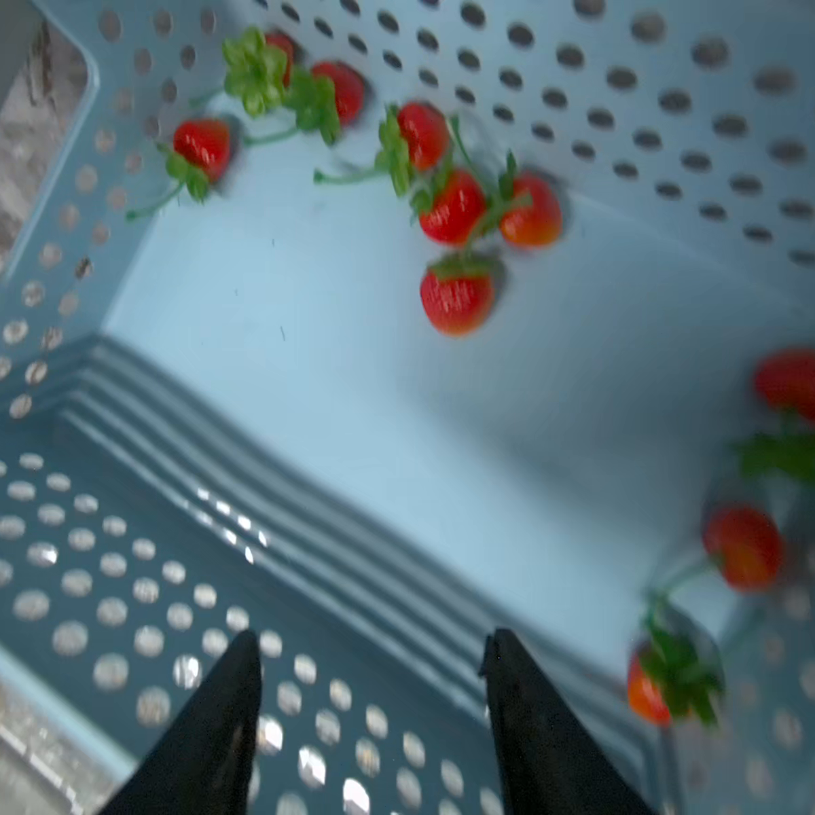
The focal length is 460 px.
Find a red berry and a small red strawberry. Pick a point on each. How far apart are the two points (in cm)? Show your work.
Red berry: pixel (203, 140), depth ~ 18.2 cm
Small red strawberry: pixel (447, 222), depth ~ 16.7 cm
Difference across the image ~ 10.1 cm
Depth difference = 18.2 - 16.7 = 1.5 cm
Distance = sqrt(difference across the image**2 + depth difference**2) = sqrt(10.1**2 + 1.5**2) = 10.2 cm
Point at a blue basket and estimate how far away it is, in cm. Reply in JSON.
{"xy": [149, 448], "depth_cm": 19.9}
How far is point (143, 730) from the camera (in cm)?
11.6
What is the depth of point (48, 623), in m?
0.127
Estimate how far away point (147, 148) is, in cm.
18.0
